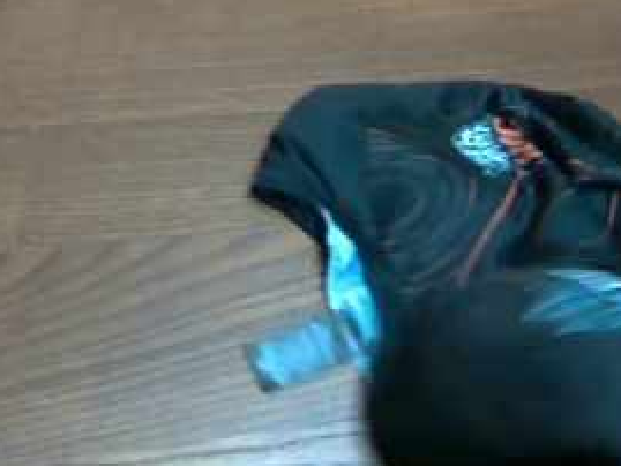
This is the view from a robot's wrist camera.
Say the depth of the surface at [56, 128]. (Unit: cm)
That's 46.0 cm.

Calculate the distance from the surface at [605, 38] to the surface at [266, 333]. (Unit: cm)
Approximately 37.0 cm.

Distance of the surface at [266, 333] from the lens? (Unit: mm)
About 407 mm.

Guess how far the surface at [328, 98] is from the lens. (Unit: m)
It's 0.494 m away.

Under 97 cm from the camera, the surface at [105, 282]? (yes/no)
Yes.

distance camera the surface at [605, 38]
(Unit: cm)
The depth is 58.3 cm.

